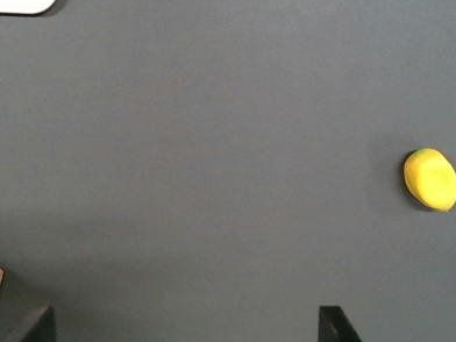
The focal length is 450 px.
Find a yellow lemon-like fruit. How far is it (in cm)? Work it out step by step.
Pixel: (430, 177)
Edges: (409, 156), (455, 202)
Size in the image = √((455 − 409)² + (202 − 156)²) = 65 px
True size ≈ 7.7 cm
Depth = focal length × true size ÷ size in the image = 450 × 7.7 ÷ 65 = 53.3 cm
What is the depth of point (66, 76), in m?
0.55
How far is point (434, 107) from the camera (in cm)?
57.1
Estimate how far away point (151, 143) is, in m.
0.57
